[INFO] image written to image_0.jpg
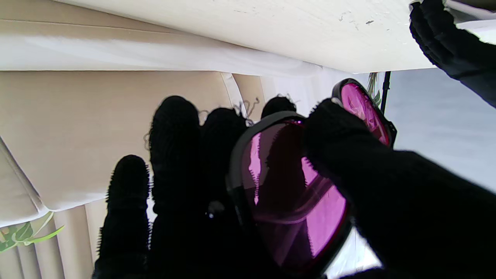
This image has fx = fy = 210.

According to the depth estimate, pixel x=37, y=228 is 31.5 cm from the camera.
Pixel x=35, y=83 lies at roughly 29.4 cm from the camera.
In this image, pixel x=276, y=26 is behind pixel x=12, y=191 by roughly 10.6 cm.
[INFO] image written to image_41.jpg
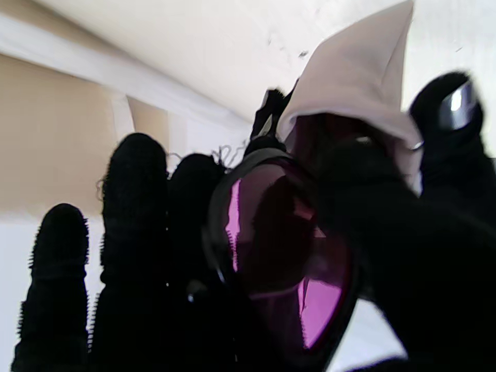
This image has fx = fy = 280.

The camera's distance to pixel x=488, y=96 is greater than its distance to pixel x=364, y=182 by 35.4 cm.
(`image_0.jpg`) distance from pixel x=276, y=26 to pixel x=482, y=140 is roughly 113.3 cm
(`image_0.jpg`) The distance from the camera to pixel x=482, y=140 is 89.9 cm.
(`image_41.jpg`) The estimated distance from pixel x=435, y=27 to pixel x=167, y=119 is 40.1 cm.
